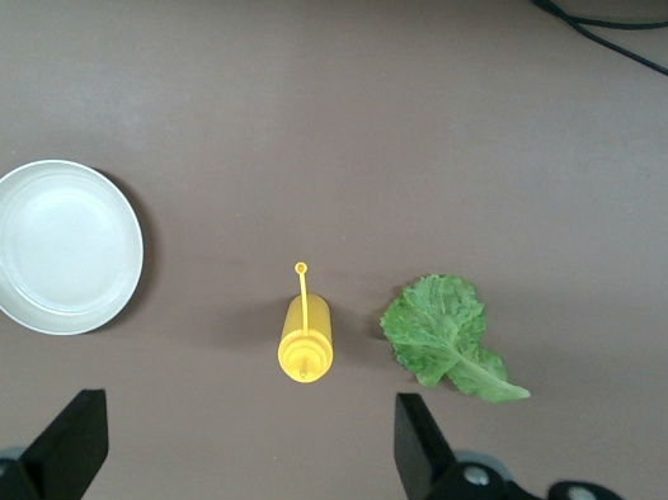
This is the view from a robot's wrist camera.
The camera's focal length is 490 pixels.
**The yellow squeeze bottle at (305, 347): left or right of the hand?**
That's right.

**How far is the lettuce leaf at (432, 325) in front of your fingers, counting only the direction they point?**
Roughly 364 mm ahead of the tips.

**How far forward of the tool tip is the yellow squeeze bottle at (305, 347), along the tool axis?**
243 mm from the fingertips.

**Determine whether the lettuce leaf at (432, 325) is positioned to the right of the gripper in the frame.**
Yes.

